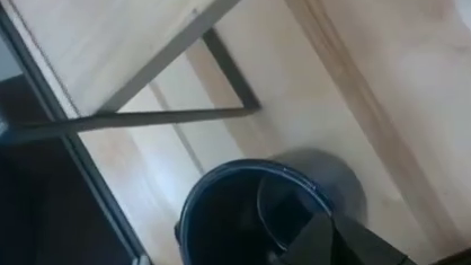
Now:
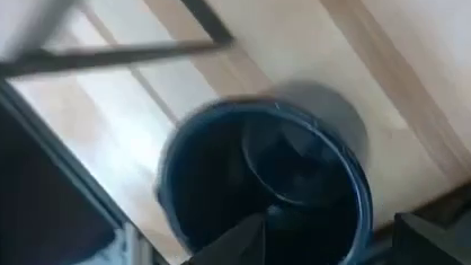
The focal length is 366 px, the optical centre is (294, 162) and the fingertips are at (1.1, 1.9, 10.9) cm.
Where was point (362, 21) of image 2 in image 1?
[369, 106]
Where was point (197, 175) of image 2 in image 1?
[213, 218]
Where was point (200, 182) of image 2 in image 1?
[214, 224]
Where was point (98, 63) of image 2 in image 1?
[151, 123]
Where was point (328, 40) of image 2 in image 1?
[340, 117]
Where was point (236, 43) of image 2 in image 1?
[262, 111]
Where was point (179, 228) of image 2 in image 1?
[190, 264]
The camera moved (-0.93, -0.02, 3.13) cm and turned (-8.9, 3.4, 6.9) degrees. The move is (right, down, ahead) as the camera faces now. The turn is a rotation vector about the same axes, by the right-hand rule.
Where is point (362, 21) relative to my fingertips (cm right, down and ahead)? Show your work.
Match in image 1: (369, 106)
Lens distortion: small
With the camera's turn undone = (369, 106) rotated by (8.9, -3.4, -6.9) degrees = (338, 39)
Parallax in x = 338 − 362 = -24 px
Pixels from centre = 338 − 294 = 44 px
Depth = (focal length × move right − pixels from centre × move ahead) ÷ parallax = (366 × (-0.93) − 44 × 3.13) ÷ (-24) = (-340.38 − 137.72) ÷ (-24) = -478.1 ÷ (-24) = 19.9 cm
Right of the camera = (x − centre x) × depth ÷ focal length = (362 − 294) × 19.9 ÷ 366 = 3.7 cm
Down from the camera = (y − centre y) × depth ÷ focal length = (21 − 162) × 19.9 ÷ 366 = -7.7 cm
Offset = (right, down, depth) − fingertips = (3.7, -7.7, 19.9) − (1.1, 1.9, 10.9) = (2.6, -9.6, 9.0) cm
Would closing now pinch that exact spot? no
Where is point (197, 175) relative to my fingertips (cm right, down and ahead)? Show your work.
Match in image 1: (213, 218)
Lens distortion: small
With the camera's turn undone = (213, 218) rotated by (8.9, -3.4, -6.9) degrees = (195, 172)
Parallax in y = 172 − 175 = -3 px, too small to triangulate
Depth ≈ 19.6 cm
Right of the camera = (x − centre x) × depth ÷ focal length = (197 − 294) × 19.6 ÷ 366 = -5.2 cm
Down from the camera = (y − centre y) × depth ÷ focal length = (175 − 162) × 19.6 ÷ 366 = 0.7 cm
Offset = (right, down, depth) − fingertips = (-5.2, 0.7, 19.6) − (1.1, 1.9, 10.9) = (-6.3, -1.2, 8.7) cm
Would closing now pinch that exact spot? no
